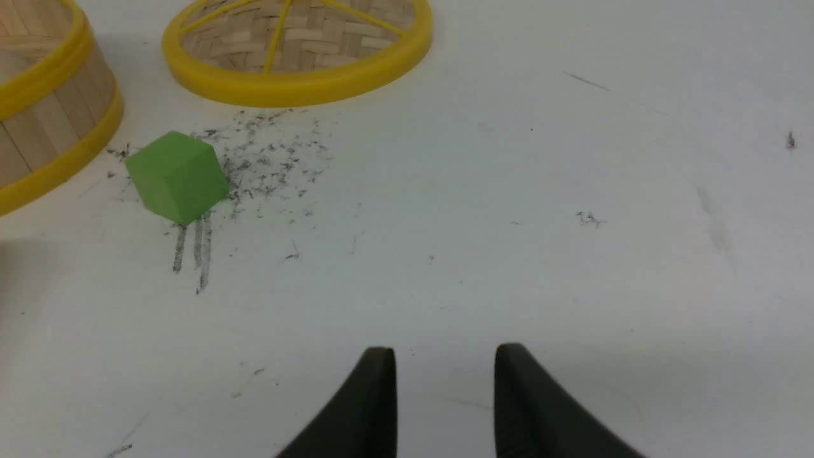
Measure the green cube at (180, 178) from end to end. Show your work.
True span ≈ 4.8 cm
Edge pixels: (157, 139), (201, 215)
Span in pixels = √((201 − 157)² + (215 − 139)²) = 88 px
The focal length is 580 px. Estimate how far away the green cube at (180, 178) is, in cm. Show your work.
Distance from the camera = focal length × true span ÷ span in pixels = 580 × 4.8 ÷ 88 = 31.6 cm
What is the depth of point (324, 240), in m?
0.32
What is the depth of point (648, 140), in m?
0.37
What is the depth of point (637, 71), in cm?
43.1
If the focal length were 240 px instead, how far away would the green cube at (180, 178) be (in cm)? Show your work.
Distance from the camera = focal length × true span ÷ span in pixels = 240 × 4.8 ÷ 88 = 13.1 cm
